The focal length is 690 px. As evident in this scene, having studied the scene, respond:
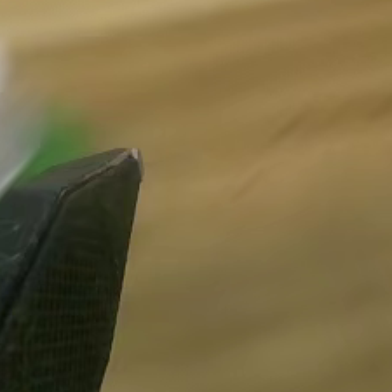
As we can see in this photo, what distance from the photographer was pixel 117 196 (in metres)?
0.094

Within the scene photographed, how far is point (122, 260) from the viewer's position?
95 mm

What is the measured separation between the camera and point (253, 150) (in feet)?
0.558

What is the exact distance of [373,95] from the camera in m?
0.181

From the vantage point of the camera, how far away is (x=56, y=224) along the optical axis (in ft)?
0.249

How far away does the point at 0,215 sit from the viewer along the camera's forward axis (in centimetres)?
8.0

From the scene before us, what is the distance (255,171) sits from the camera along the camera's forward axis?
0.165m
